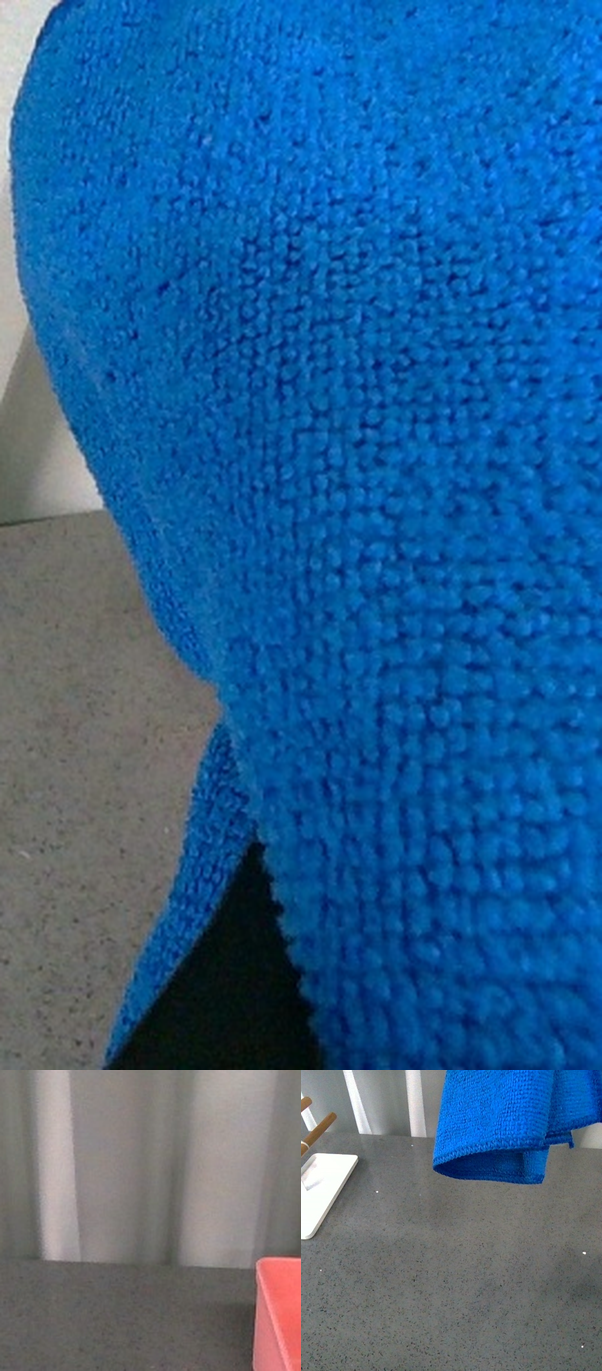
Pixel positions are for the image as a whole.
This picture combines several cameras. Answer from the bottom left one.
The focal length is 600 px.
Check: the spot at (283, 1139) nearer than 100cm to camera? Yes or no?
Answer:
Yes
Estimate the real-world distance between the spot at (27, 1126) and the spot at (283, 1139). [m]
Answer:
Around 0.281m.
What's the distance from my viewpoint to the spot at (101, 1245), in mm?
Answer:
It's roughly 703mm from the lens.
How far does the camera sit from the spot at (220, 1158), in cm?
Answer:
Estimated at 65.2cm.
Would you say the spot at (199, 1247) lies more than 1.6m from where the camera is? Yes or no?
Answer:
No
